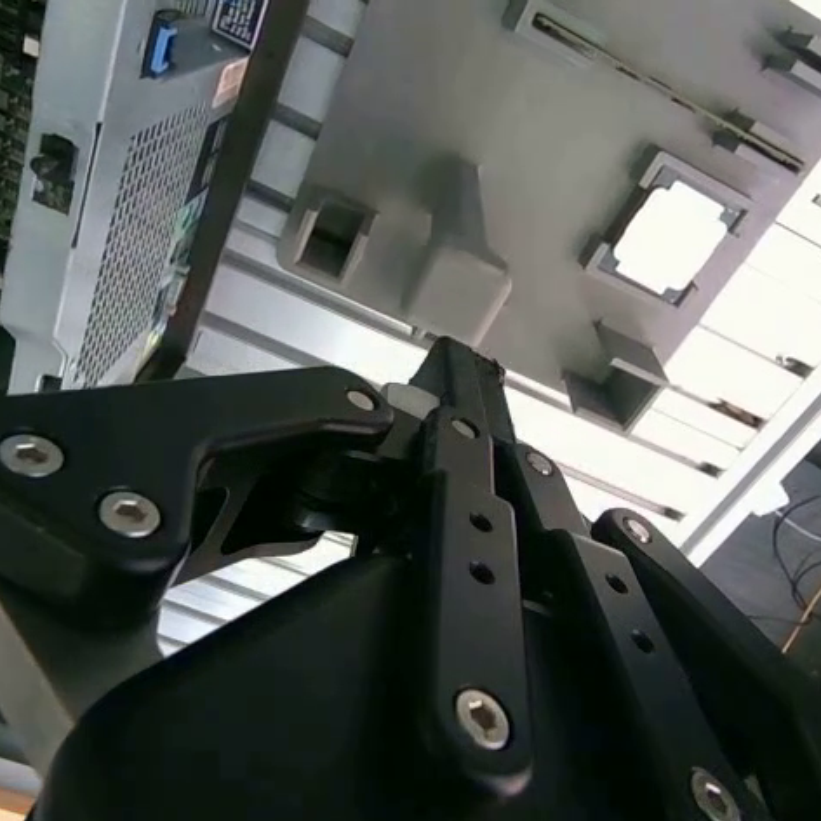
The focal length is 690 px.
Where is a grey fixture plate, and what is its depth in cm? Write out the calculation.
Position in the image: (439, 86)
Edge pixels: (351, 53), (760, 234)
Apparent size = sqrt((760 - 351)**2 + (234 - 53)**2) = 447 px
Physical size ~ 21.6 cm
Distance from the camera = focal length * physical size / apparent size = 690 * 21.6 / 447 = 33.3 cm
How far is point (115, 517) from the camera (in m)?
0.070
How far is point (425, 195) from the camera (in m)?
0.338
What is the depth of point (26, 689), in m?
0.065
